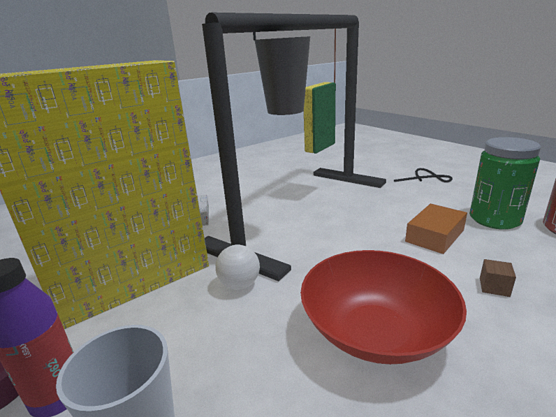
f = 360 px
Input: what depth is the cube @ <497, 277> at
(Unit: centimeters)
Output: Around 41.7 cm.
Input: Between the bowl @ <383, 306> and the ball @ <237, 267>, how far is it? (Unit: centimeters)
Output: About 17.7 cm, straight-line.
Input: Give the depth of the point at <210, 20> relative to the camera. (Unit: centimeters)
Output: Roughly 39.1 cm from the viewpoint.
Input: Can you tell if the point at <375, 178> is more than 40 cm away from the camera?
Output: yes
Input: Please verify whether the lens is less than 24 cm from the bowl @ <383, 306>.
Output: no
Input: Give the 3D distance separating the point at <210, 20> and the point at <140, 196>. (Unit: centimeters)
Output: ~21.3 cm
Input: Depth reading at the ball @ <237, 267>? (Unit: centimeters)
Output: Approximately 43.2 cm.
